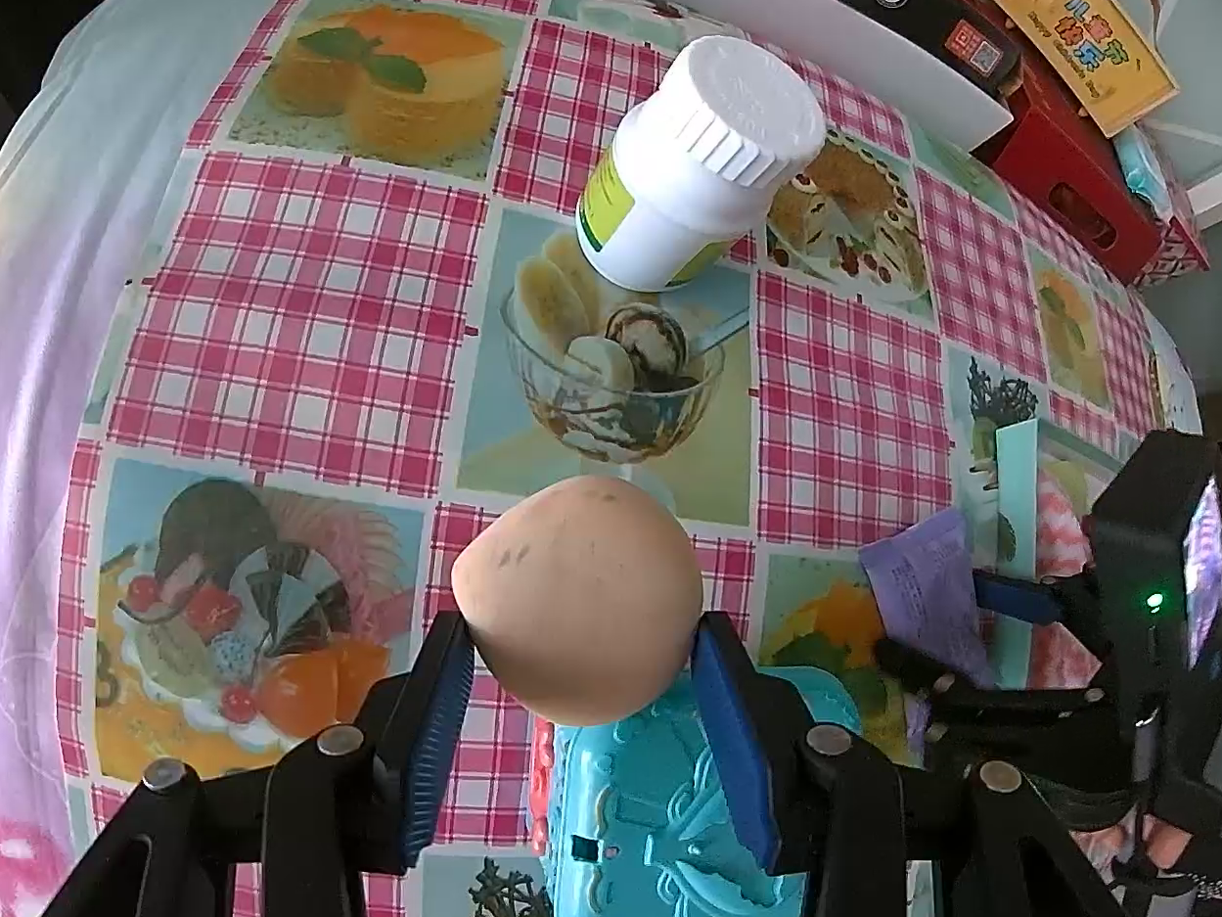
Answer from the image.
distance from camera to the teal toy box at (658,839)	11.6 cm
the beige egg-shaped squishy toy at (579,584) span across	4.5 cm
the beige egg-shaped squishy toy at (579,584) observed depth	10.3 cm
viewer distance to the white bottle at (698,162)	15.4 cm
